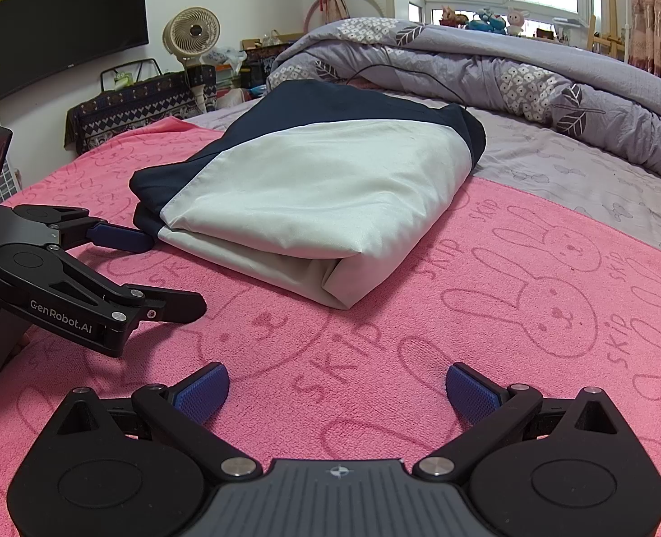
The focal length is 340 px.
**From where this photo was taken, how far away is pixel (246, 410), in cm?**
Roughly 13.8 centimetres.

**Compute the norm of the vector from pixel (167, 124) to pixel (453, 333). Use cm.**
About 70.3 centimetres.

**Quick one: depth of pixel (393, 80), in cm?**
Approximately 80.2 centimetres.

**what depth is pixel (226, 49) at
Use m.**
Around 1.644 metres.

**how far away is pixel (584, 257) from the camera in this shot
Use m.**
Estimated at 0.229 metres.

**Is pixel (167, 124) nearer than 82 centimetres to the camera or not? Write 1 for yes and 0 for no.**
1

